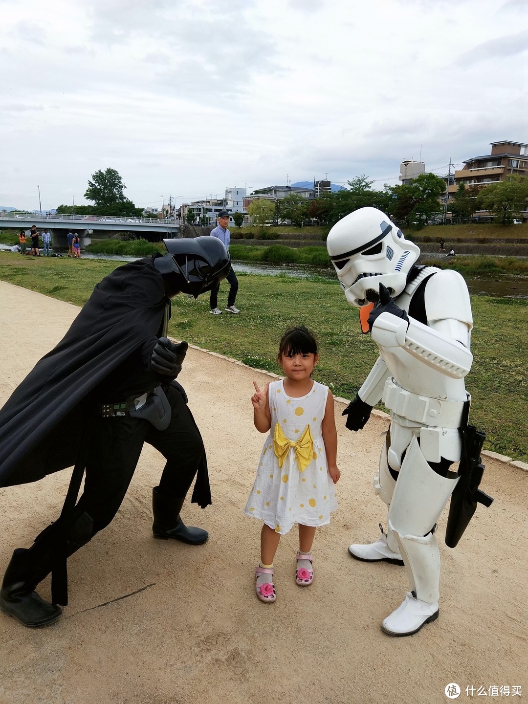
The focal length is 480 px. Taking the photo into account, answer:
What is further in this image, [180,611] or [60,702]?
[180,611]

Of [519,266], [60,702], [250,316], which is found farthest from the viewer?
[519,266]

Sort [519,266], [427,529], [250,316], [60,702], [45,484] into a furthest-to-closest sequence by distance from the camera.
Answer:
1. [519,266]
2. [250,316]
3. [45,484]
4. [427,529]
5. [60,702]

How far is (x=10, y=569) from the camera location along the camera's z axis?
240 centimetres

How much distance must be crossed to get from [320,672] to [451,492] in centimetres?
100

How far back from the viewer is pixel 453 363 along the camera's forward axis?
6.64ft

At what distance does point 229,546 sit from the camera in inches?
120

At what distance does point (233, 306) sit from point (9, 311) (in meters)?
4.70

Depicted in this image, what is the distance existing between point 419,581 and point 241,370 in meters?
4.36

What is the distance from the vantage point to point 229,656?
2.21 meters

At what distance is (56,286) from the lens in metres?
13.5

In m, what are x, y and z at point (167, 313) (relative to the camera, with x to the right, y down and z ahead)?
(-0.53, -0.21, 2.65)

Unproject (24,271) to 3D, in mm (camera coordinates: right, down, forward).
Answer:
(-8739, -2931, 17641)

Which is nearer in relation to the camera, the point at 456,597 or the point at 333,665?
the point at 333,665

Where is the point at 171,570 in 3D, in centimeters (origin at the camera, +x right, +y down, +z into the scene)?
(-53, 127, 280)

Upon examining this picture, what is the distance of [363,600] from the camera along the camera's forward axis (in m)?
2.62

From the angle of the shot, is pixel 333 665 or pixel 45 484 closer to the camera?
pixel 333 665

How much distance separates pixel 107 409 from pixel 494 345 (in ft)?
23.6

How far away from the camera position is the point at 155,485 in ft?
12.4

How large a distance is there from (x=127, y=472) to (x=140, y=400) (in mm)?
365

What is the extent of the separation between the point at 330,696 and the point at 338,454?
2.25 m

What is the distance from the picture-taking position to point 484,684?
2.12 m

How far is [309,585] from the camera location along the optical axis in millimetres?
2709
